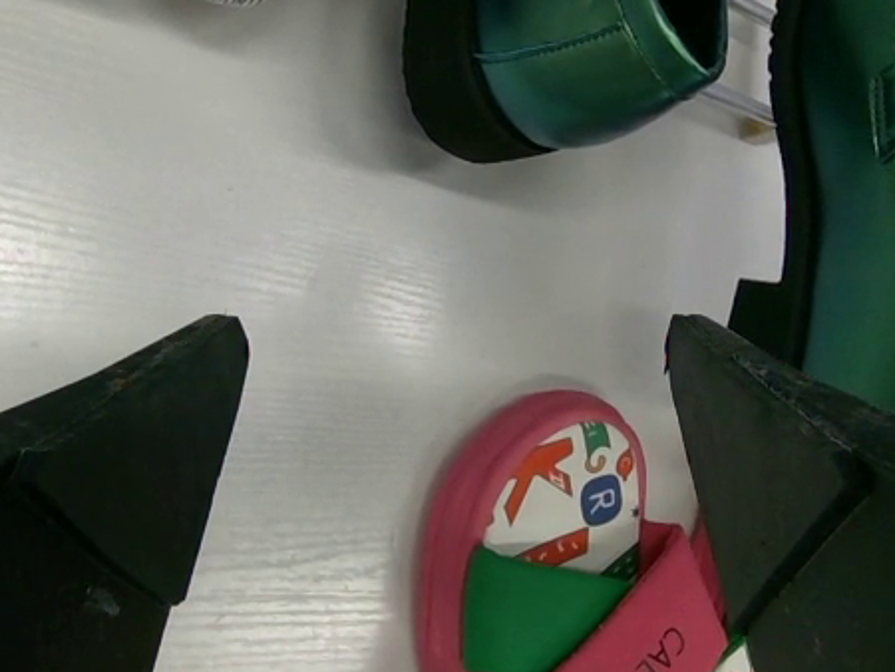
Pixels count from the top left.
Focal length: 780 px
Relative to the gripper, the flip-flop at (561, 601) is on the right.
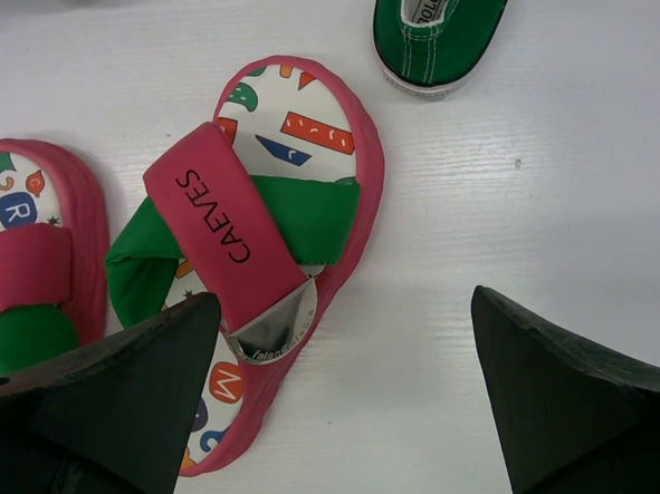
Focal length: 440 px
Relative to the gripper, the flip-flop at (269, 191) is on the left.
